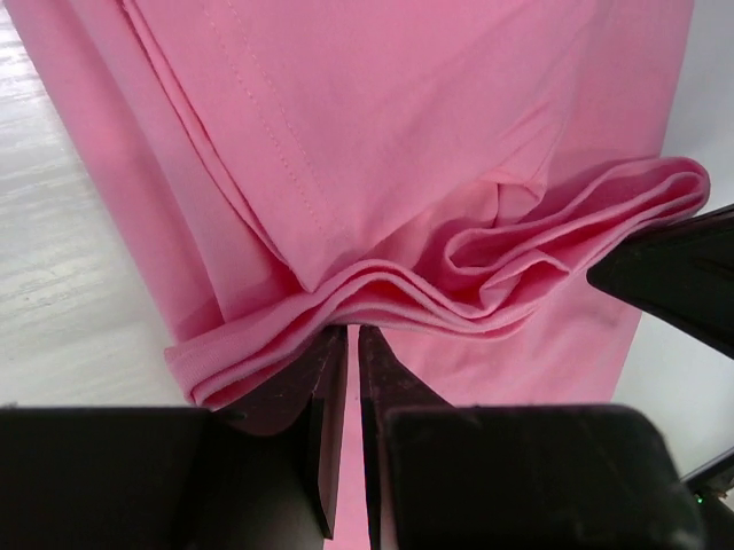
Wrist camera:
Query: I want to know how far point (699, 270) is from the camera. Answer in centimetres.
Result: roughly 14.6 centimeters
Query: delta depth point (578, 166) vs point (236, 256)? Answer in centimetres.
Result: roughly 3.9 centimeters
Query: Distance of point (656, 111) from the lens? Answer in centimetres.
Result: roughly 17.4 centimeters
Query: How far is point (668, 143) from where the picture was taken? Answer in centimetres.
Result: roughly 20.5 centimeters
